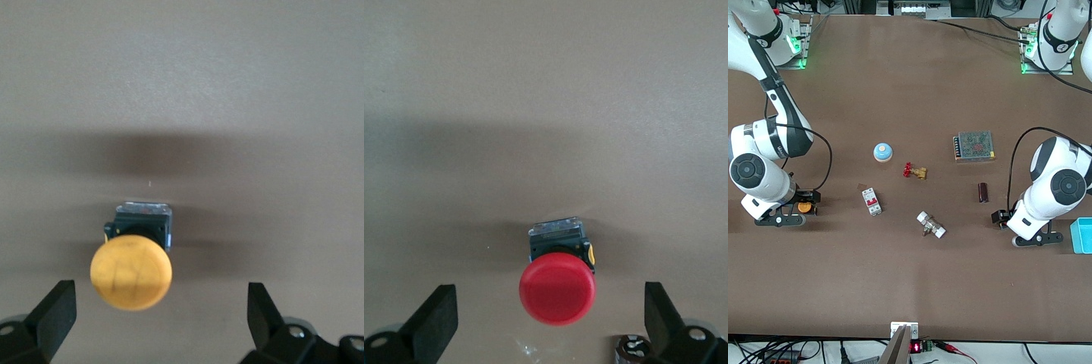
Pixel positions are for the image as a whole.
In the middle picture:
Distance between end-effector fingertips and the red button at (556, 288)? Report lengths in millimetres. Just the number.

8

